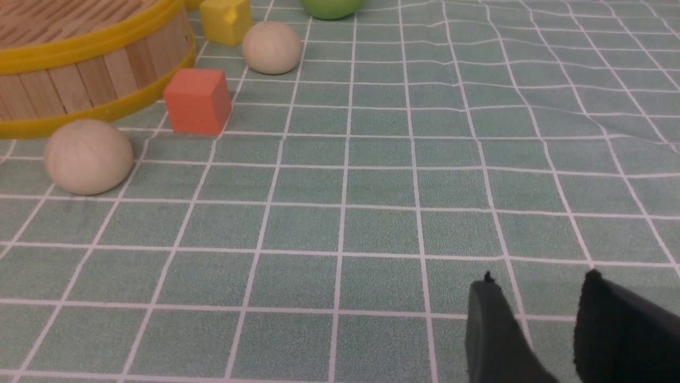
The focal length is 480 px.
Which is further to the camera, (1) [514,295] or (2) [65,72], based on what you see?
(2) [65,72]

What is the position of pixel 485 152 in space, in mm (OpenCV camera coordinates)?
(109, -32, 362)

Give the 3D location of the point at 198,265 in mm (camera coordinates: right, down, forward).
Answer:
(-84, 41, 285)

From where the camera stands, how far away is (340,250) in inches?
11.52

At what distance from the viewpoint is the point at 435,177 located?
342 mm

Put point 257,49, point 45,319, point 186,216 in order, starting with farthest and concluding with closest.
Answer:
point 257,49
point 186,216
point 45,319

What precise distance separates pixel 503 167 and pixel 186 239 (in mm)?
225

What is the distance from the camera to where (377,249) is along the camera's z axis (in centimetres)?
29.3

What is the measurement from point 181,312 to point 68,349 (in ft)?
0.185

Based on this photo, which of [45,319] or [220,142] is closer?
[45,319]

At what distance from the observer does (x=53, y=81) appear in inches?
13.75

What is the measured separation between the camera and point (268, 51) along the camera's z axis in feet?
1.432

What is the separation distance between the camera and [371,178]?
13.49 inches

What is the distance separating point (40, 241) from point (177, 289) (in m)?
0.101

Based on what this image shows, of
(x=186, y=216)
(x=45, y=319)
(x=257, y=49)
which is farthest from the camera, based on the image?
(x=257, y=49)

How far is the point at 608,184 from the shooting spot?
0.331m

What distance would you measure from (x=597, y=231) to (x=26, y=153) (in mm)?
404

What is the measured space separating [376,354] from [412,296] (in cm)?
4.1

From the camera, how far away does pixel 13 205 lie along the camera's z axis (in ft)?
1.055

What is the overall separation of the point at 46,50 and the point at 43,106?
45 mm

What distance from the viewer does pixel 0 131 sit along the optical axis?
367mm

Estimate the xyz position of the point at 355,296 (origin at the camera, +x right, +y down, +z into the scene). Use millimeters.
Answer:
(9, 56, 268)

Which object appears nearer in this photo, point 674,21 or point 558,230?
point 558,230
